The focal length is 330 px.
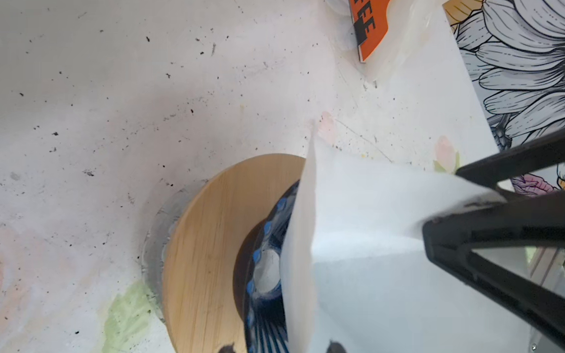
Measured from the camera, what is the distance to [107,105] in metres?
0.24

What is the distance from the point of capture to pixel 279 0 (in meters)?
0.32

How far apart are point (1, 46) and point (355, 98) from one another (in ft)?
0.97

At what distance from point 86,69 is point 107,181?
0.243 feet

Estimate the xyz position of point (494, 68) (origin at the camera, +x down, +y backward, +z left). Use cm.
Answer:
(-15.8, -52.4, -33.4)

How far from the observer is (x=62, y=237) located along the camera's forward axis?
215 millimetres

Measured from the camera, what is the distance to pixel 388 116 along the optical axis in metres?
0.39

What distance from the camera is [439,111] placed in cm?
43.5

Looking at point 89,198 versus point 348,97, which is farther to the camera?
point 348,97

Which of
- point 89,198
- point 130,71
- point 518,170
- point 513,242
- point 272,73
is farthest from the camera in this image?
point 272,73

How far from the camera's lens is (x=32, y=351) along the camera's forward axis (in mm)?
201

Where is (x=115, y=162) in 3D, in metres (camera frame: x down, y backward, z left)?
(-0.009, -0.235, 0.117)

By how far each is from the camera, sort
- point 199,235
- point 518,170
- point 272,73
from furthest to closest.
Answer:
point 272,73
point 199,235
point 518,170

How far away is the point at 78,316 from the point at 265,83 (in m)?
0.22

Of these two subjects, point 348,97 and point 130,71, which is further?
point 348,97

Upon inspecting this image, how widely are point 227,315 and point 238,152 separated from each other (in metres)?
0.15

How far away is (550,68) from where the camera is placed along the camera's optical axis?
472 mm

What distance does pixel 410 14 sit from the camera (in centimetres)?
29.6

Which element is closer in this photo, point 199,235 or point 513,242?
point 513,242

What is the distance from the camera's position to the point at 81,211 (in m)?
0.22

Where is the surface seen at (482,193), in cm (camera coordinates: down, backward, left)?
(0.6, -12.1, -7.3)

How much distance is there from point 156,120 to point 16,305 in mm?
139
